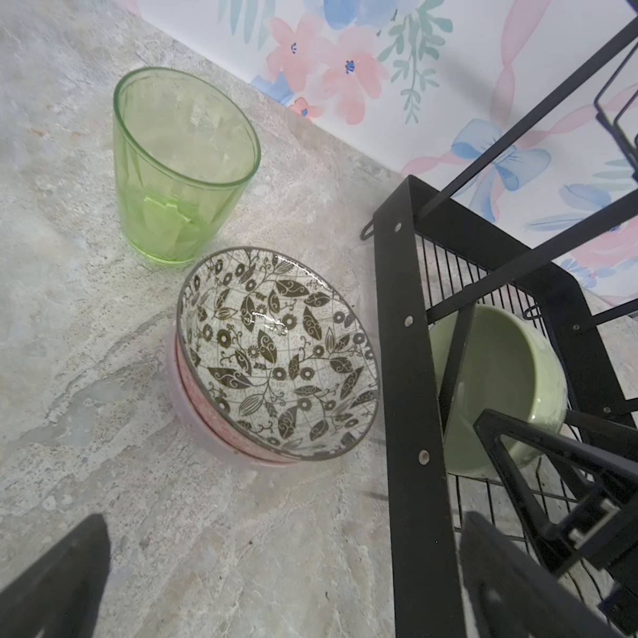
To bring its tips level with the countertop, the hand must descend 13 cm.
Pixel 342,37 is 7 cm above the countertop.
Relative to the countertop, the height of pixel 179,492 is 0 cm.
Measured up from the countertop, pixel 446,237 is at 4 cm.
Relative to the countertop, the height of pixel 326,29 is 7 cm.
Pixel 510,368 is 10 cm above the countertop.
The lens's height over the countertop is 23 cm.
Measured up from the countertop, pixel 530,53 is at 16 cm.
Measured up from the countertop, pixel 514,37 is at 16 cm.
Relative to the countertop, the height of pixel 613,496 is 14 cm.
